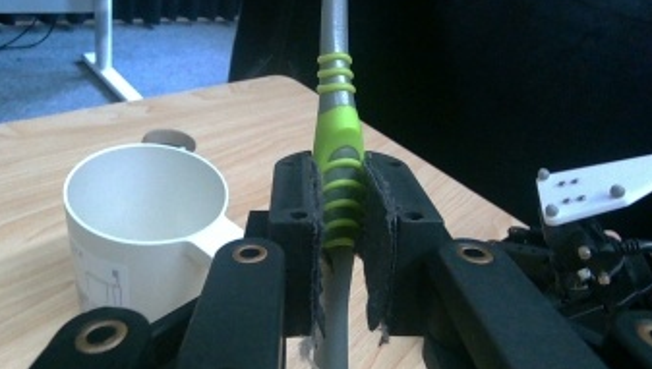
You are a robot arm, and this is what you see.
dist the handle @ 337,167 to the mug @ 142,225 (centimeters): 17.9
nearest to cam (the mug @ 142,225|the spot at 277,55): mug @ 142,225
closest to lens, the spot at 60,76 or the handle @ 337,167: handle @ 337,167
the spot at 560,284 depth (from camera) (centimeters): 27.1
